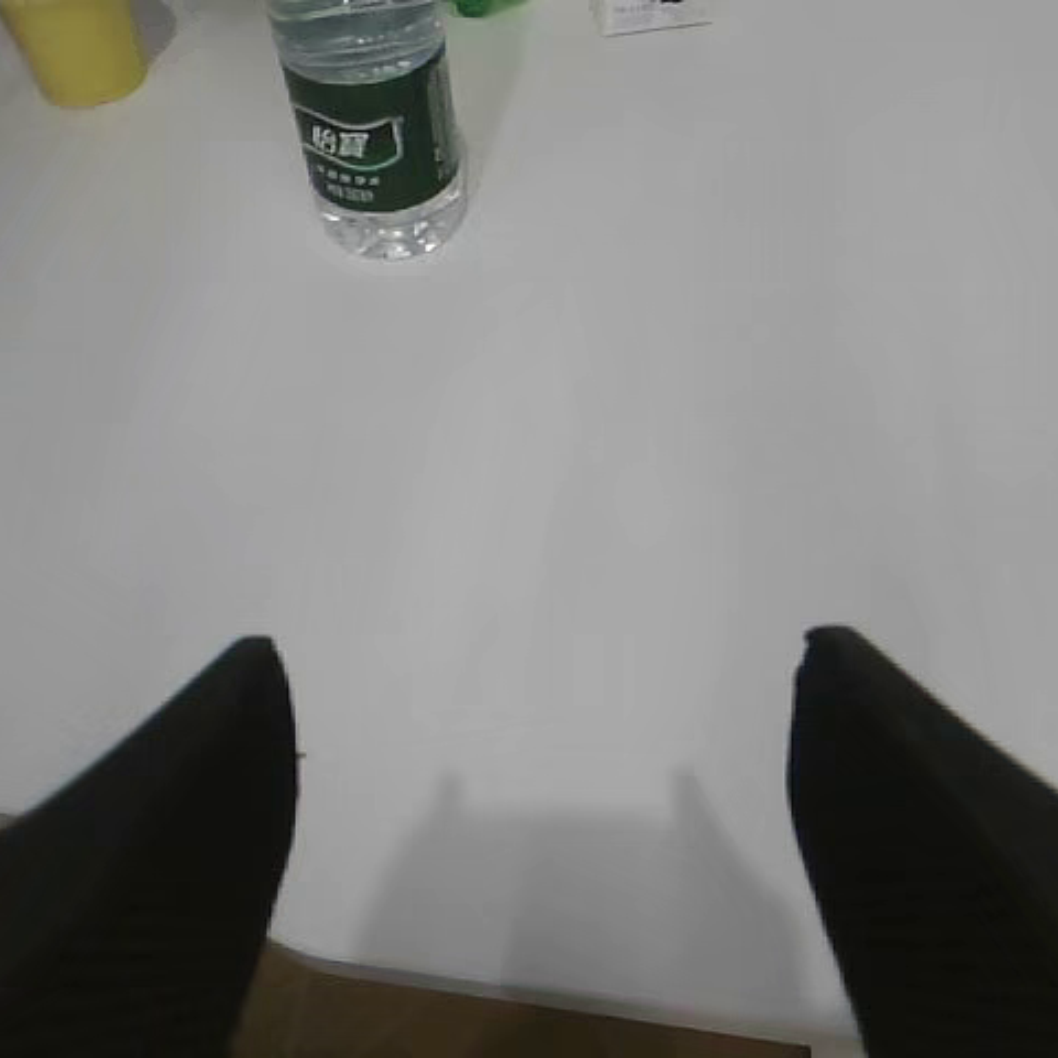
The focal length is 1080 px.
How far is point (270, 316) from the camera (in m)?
0.404
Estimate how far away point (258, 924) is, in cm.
10.7
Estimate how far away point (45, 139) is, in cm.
47.5
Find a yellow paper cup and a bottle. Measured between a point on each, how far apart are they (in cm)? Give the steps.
Yellow paper cup: at (80, 45), depth ≈ 46.5 cm
Bottle: at (364, 60), depth ≈ 35.5 cm
Offset in the image plane ≈ 14.9 cm
Depth offset = 46.5 - 35.5 = 11.0 cm
Total distance = sqrt(offset in the image plane^2 + depth offset^2) = sqrt(14.9^2 + 11.0^2) = 18.5 cm
